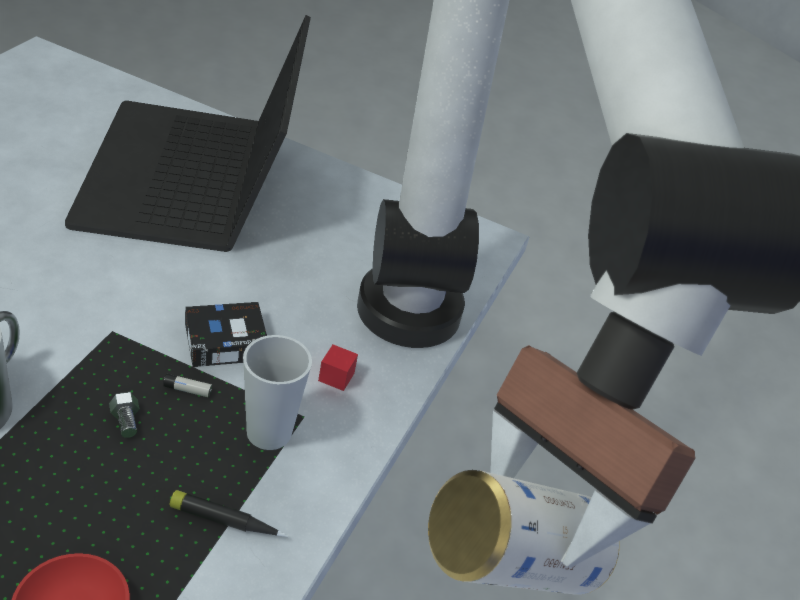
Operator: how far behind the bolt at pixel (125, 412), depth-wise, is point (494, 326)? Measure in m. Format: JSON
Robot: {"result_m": 1.437}
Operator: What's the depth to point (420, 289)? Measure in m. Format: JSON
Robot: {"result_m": 1.096}
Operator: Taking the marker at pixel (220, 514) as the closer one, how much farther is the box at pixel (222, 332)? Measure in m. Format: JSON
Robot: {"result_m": 0.162}
